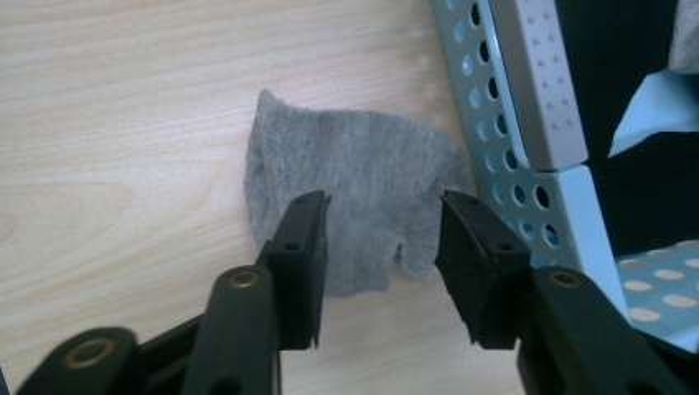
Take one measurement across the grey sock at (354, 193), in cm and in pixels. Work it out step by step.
Real span ≈ 8.1 cm
Edges: (334, 296), (371, 112)
Span in pixels = √((371 - 334)² + (296 - 112)²) = 188 px
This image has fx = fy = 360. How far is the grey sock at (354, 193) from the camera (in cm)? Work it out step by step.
Depth = focal length × real span / span in pixels = 360 × 8.1 / 188 = 15.5 cm
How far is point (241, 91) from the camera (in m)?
0.165
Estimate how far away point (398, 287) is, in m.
0.182
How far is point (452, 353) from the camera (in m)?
0.190
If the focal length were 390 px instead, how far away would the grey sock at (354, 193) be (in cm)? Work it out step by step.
Depth = focal length × real span / span in pixels = 390 × 8.1 / 188 = 16.8 cm
